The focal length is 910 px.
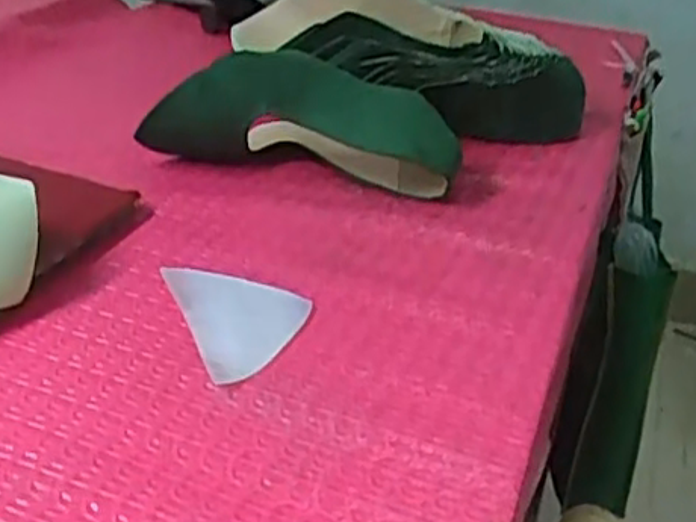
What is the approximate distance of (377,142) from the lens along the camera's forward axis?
2.478ft

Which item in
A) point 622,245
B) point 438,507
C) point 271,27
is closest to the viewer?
point 438,507

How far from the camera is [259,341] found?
21.95 inches

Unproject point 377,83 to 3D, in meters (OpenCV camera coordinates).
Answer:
(0.025, -0.149, 0.770)

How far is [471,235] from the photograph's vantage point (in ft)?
2.249

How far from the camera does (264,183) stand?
2.407 ft

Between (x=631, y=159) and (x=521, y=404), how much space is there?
484mm

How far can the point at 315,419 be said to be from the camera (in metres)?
0.500

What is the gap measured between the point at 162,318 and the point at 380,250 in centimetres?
16.8

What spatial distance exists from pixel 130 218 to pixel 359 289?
0.640ft

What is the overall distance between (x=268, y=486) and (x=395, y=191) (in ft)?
1.117

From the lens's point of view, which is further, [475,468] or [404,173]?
[404,173]

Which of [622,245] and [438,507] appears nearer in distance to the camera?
[438,507]

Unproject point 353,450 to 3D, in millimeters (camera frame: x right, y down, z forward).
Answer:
(3, 100, 481)

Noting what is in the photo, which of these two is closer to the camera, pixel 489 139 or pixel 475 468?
pixel 475 468

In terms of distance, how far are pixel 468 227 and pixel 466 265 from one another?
2.22 inches

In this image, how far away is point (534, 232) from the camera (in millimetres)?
697

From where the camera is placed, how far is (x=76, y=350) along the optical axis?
54.8 cm

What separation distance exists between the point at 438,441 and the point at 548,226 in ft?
0.882

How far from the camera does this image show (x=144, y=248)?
65.9cm

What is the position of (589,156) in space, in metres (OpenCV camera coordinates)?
(0.215, -0.093, 0.823)

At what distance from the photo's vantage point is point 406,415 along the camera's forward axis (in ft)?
1.671

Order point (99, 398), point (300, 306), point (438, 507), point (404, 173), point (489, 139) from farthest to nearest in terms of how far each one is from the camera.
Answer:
point (489, 139) → point (404, 173) → point (300, 306) → point (99, 398) → point (438, 507)
